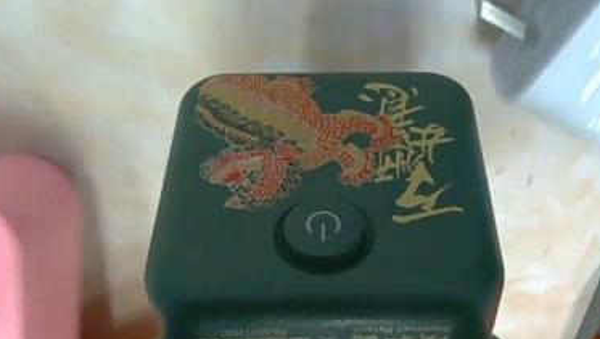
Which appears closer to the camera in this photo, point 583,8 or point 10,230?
point 583,8

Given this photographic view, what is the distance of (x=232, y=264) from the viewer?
106 mm

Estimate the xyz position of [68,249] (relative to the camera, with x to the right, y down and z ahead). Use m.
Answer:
(-0.062, 0.022, 0.192)

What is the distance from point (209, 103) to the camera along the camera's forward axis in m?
0.13

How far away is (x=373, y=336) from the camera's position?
10.6cm

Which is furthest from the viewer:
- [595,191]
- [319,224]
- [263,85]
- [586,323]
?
[586,323]

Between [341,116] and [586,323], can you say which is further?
[586,323]

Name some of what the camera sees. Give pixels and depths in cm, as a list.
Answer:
- dark green cube socket [324,228]: 10.7 cm

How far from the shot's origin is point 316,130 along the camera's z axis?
12.5 cm

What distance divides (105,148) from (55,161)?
0.01 meters

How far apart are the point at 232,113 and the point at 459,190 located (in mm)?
43

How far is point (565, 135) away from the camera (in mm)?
187

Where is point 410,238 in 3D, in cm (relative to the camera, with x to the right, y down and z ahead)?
(1.7, 1.1, 10.7)

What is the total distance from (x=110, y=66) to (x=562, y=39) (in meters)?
0.11

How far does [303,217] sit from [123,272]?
131 millimetres

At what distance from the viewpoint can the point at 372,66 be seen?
177mm

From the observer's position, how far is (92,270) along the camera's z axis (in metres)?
0.22

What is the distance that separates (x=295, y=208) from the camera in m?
0.11
